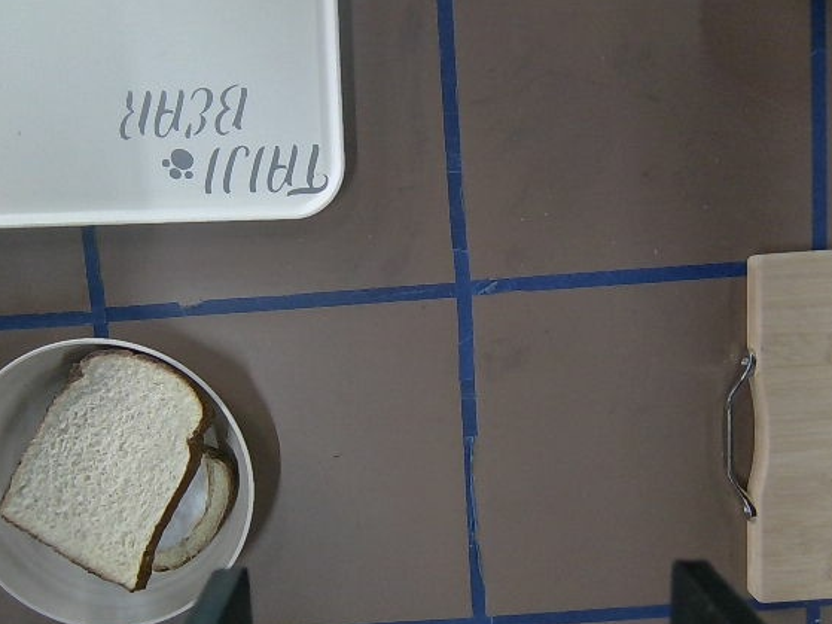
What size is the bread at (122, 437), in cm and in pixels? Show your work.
Real size ≈ 13.5 cm
Edges: (67, 556), (158, 360)
Size in the image = √((158 - 67)² + (556 - 360)²) = 216 px
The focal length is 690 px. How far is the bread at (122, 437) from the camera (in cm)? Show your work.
Distance from the camera = focal length · real size / size in the image = 690 · 13.5 / 216 = 43.1 cm
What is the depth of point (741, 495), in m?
0.47
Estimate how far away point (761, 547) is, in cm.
46.5
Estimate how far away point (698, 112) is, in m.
0.44
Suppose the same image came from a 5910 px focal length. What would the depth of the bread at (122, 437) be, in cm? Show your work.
Distance from the camera = focal length · real size / size in the image = 5910 · 13.5 / 216 = 369.4 cm
